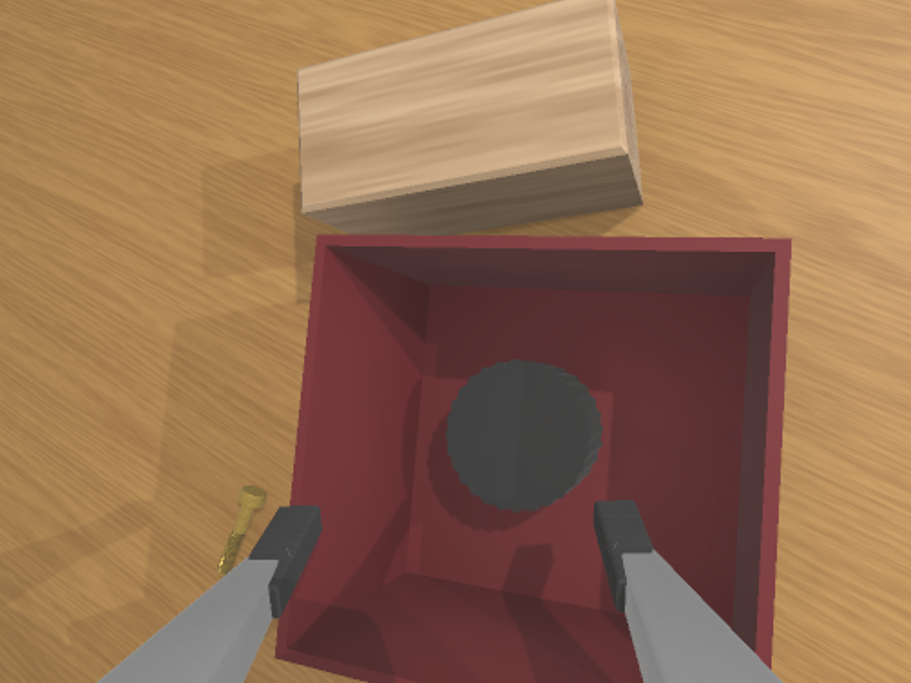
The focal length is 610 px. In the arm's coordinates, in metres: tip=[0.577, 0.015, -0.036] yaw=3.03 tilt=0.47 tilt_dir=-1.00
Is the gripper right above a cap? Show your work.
Cap: pixel (522, 433)
Spot straight below the gripper: (501, 492)
Error right in the picture ~ 0.006 m
Error up in the picture ~ 0.016 m
Picture right, in the arm's axes = (cos(yaw), sin(yaw)) = (cos(3.03), sin(3.03)) = (-0.994, 0.111)
Picture up, in the arm's axes = (-sin(yaw), cos(yaw)) = (-0.111, -0.994)
Move = error right * picture right + error up * picture up = 0.006 * (-0.994, 0.111) + 0.016 * (-0.111, -0.994) = (-0.008, -0.015) m
Goal = tip + move = (0.577, 0.015) + (-0.008, -0.015) = (0.569, 0.000) m
Length of the move = sqrt((-0.008)**2 + (-0.015)**2) = 0.017 m
Lined up (within 0.02 m)? 0.017 < 0.02, so yes
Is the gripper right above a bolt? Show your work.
Bolt: pixel (241, 526)
Spot straight below the gripper: (501, 492)
Error right in the picture ~ -0.105 m
Error up in the picture ~ -0.018 m
Picture right, in the arm's axes = (cos(yaw), sin(yaw)) = (cos(3.03), sin(3.03)) = (-0.994, 0.111)
Picture up, in the arm's axes = (-sin(yaw), cos(yaw)) = (-0.111, -0.994)
Move = error right * picture right + error up * picture up = -0.105 * (-0.994, 0.111) + (-0.018) * (-0.111, -0.994) = (0.106, 0.006) m
Goal = tip + move = (0.577, 0.015) + (0.106, 0.006) = (0.683, 0.021) m
Length of the move = sqrt(0.106**2 + 0.006**2) = 0.106 m
Lined up (within 0.02 m)? 0.106 >= 0.02, so no
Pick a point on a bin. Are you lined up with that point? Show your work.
Bin: pixel (538, 577)
Spot straight below the gripper: (501, 492)
Error right in the picture ~ 0.004 m
Error up in the picture ~ -0.030 m
Picture right, in the arm's axes = (cos(yaw), sin(yaw)) = (cos(3.03), sin(3.03)) = (-0.994, 0.111)
Picture up, in the arm's axes = (-sin(yaw), cos(yaw)) = (-0.111, -0.994)
Move = error right * picture right + error up * picture up = 0.004 * (-0.994, 0.111) + (-0.030) * (-0.111, -0.994) = (-0.001, 0.030) m
Goal = tip + move = (0.577, 0.015) + (-0.001, 0.030) = (0.576, 0.045) m
Length of the move = sqrt((-0.001)**2 + 0.030**2) = 0.030 m
Lined up (within 0.02 m)? 0.030 >= 0.02, so no
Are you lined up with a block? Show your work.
Block: pixel (473, 125)
Spot straight below the gripper: (501, 492)
Error right in the picture ~ 0.001 m
Error up in the picture ~ 0.098 m
Picture right, in the arm's axes = (cos(yaw), sin(yaw)) = (cos(3.03), sin(3.03)) = (-0.994, 0.111)
Picture up, in the arm's axes = (-sin(yaw), cos(yaw)) = (-0.111, -0.994)
Move = error right * picture right + error up * picture up = 0.001 * (-0.994, 0.111) + 0.098 * (-0.111, -0.994) = (-0.012, -0.097) m
Goal = tip + move = (0.577, 0.015) + (-0.012, -0.097) = (0.565, -0.082) m
Length of the move = sqrt((-0.012)**2 + (-0.097)**2) = 0.098 m
Lined up (within 0.02 m)? 0.098 >= 0.02, so no
